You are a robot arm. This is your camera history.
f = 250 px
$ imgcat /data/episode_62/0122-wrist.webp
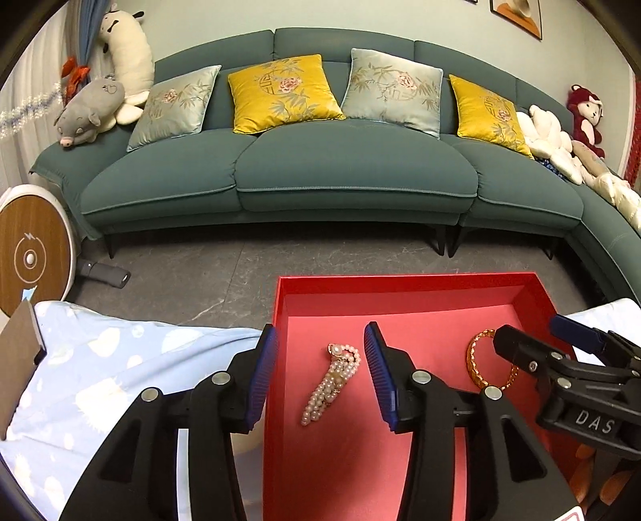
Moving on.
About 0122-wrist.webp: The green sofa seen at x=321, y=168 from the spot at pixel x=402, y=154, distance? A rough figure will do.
Estimated: 9 inches.
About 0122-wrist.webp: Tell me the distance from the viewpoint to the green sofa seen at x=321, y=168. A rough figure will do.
I'd estimate 23 inches.
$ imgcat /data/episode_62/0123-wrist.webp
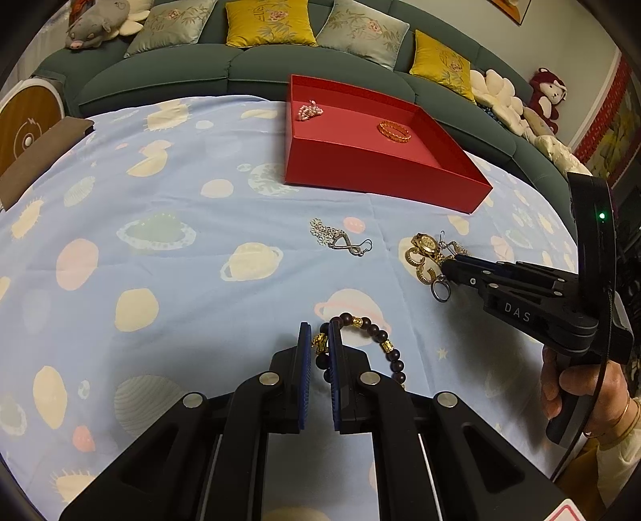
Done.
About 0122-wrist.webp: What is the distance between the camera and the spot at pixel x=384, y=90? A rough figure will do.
I'd say 30 inches.
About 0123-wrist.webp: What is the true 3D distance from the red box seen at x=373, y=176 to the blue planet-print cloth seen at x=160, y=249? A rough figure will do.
That's roughly 8 inches.
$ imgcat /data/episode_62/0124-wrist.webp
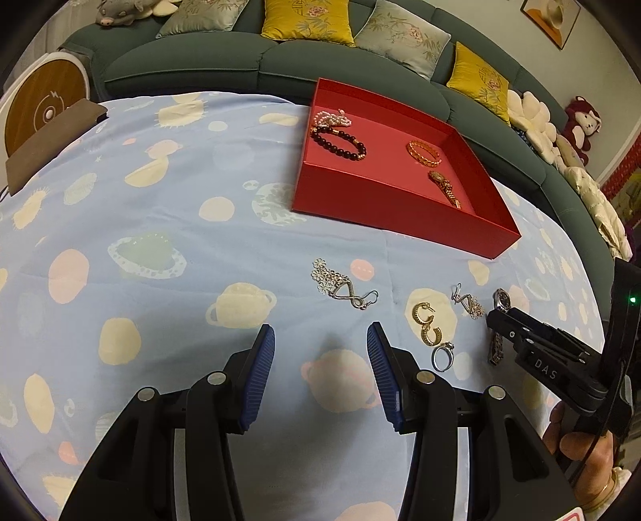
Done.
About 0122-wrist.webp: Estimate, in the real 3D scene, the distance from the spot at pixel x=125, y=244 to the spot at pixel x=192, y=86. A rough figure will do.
Approximately 31 inches.
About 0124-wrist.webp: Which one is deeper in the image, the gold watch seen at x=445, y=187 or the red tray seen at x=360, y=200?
That's the gold watch.
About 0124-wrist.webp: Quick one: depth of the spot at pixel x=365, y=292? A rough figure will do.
The camera is 7 inches from the spot at pixel x=365, y=292.
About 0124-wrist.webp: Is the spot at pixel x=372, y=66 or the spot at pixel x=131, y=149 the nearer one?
It looks like the spot at pixel x=131, y=149 is nearer.
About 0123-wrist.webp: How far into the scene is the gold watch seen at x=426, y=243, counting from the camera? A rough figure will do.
The depth is 9 inches.
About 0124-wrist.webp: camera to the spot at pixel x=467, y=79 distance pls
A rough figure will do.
Maybe 32 inches.
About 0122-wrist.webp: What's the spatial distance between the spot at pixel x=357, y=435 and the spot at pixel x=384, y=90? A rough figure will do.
Straight line: 42 inches.
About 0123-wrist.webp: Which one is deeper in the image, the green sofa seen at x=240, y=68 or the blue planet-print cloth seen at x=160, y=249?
The green sofa, by depth.
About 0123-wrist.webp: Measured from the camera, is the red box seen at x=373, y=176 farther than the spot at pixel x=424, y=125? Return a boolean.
false
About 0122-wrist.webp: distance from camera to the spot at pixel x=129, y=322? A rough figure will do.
8 inches from the camera.
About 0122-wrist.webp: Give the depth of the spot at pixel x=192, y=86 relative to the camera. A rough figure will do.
Looks like 29 inches.
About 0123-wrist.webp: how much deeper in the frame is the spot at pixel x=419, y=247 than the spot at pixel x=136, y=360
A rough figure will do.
Estimated 4 inches.
